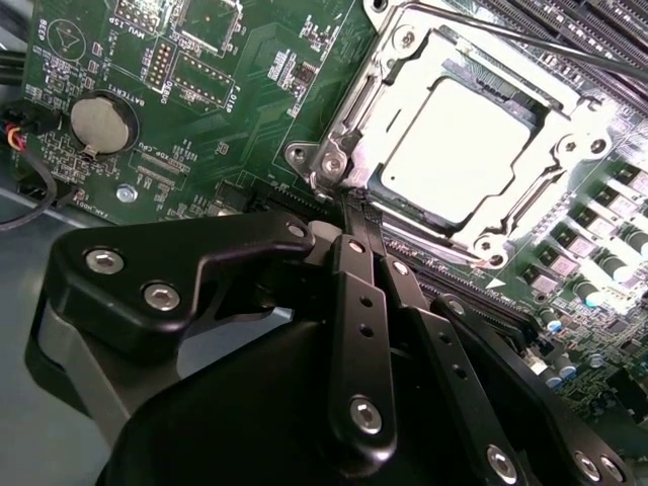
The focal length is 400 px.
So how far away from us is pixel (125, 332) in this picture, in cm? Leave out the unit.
6.8
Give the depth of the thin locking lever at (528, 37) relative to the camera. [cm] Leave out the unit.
12.5
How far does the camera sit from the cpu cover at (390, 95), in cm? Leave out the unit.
13.1
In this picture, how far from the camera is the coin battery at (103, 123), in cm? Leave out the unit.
13.7
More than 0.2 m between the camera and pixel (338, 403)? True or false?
false
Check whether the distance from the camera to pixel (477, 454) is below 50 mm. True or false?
false
